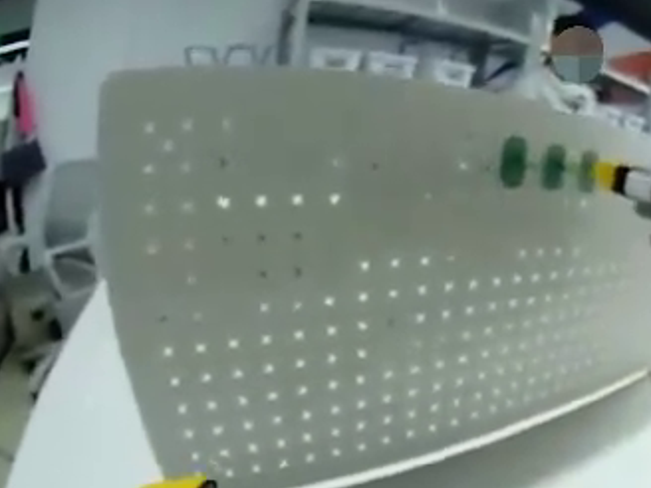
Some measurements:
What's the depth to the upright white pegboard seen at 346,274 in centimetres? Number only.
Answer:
31.8
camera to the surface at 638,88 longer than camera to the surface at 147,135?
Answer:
yes
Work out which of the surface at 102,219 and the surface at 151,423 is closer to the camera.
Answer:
surface at 102,219
